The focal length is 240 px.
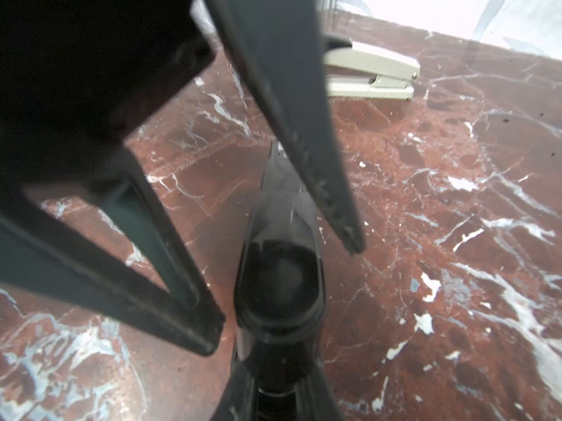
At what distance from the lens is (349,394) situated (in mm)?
108

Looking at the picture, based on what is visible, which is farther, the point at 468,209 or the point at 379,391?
the point at 468,209

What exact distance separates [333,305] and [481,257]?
4.00 inches

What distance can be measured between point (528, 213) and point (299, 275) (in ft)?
0.669

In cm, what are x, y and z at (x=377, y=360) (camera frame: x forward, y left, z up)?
(11.7, -4.7, -6.9)

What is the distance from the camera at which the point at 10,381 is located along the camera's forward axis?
0.110 metres

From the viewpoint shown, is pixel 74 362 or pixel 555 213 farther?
pixel 555 213

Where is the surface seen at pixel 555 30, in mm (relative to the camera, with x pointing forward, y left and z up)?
(392, -432, 266)

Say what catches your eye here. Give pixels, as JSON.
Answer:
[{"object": "glossy black stapler", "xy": [279, 273]}]

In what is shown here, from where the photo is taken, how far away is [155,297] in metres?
0.062

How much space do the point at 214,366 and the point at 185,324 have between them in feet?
0.213

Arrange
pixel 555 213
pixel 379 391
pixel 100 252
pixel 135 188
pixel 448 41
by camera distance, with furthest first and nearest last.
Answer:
pixel 448 41 → pixel 555 213 → pixel 379 391 → pixel 135 188 → pixel 100 252

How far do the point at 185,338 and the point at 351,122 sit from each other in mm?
255

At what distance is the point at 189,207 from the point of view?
182 millimetres

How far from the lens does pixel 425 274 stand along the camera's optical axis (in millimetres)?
146

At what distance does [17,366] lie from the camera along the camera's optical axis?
11.4 centimetres

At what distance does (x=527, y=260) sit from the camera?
152mm

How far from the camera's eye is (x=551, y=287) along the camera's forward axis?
14.2cm
